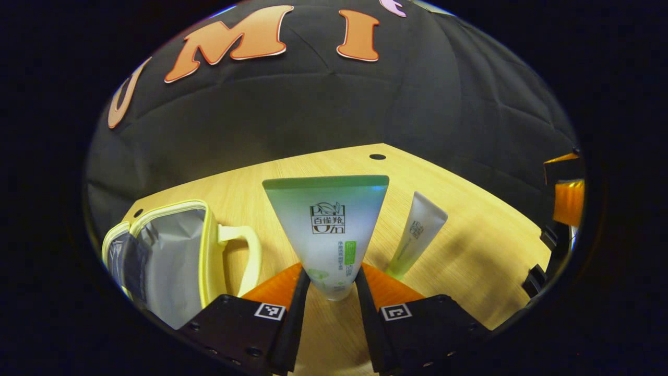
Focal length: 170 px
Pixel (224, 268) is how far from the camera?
Relative to the camera, pixel (224, 268) sits at a depth of 0.179 meters.
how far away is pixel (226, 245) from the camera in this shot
Measured from the camera, pixel (226, 245) is 0.215 meters away.
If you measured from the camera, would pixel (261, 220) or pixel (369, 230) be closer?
Between pixel (261, 220) and pixel (369, 230), the one that comes first in depth is pixel (369, 230).
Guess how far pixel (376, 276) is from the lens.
The depth of pixel (376, 276) is 0.110 meters.
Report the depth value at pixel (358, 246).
The distance from the camera to pixel (358, 246) is 0.086 meters.
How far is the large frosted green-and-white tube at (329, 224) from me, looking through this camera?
Judging by eye, the large frosted green-and-white tube at (329, 224) is 0.075 meters from the camera.
